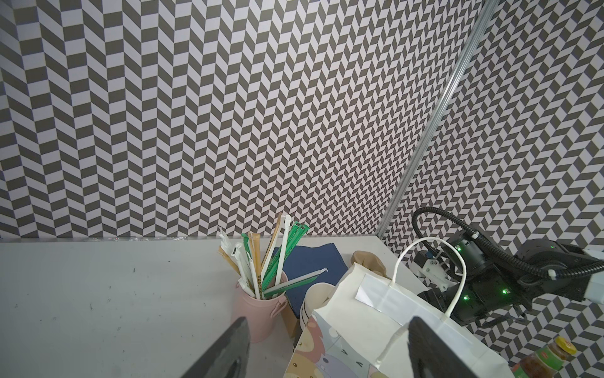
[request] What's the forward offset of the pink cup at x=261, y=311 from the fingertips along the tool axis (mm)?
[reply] 202 millimetres.
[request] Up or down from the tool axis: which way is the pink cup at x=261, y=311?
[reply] Down.
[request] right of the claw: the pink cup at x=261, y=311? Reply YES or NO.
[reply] NO.
